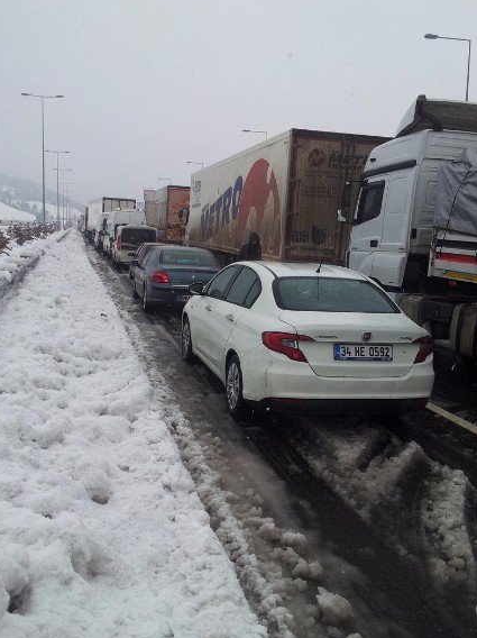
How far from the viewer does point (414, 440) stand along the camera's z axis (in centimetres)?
540

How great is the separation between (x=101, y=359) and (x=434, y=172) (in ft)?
17.8

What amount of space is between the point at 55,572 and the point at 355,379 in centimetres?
298

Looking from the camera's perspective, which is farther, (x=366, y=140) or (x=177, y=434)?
(x=366, y=140)

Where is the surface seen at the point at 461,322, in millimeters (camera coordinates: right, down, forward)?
(3002, 53, 7696)

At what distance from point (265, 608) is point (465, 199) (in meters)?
5.90

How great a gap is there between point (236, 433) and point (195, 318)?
8.28ft

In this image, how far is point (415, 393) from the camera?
513 centimetres

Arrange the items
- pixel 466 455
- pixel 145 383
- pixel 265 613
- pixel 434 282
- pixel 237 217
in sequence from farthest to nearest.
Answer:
pixel 237 217 > pixel 434 282 > pixel 145 383 > pixel 466 455 > pixel 265 613

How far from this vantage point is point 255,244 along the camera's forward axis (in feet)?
40.3

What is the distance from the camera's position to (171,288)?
1214 cm

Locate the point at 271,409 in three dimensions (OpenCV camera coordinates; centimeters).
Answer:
(29, 80, 503)

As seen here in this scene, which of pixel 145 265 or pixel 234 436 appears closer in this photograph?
pixel 234 436

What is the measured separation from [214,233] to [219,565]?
1639 cm

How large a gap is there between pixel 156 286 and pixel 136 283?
245cm

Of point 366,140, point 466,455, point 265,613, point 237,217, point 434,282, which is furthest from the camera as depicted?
point 237,217

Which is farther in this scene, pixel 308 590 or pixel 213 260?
pixel 213 260

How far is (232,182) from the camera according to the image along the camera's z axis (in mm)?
16970

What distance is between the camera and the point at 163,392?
6.53 m

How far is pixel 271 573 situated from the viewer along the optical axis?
3.20 metres

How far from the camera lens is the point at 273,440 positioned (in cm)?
528

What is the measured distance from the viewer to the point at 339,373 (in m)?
4.91

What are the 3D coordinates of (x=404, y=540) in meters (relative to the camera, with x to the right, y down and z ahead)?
(1.06, 1.41, 3.63)
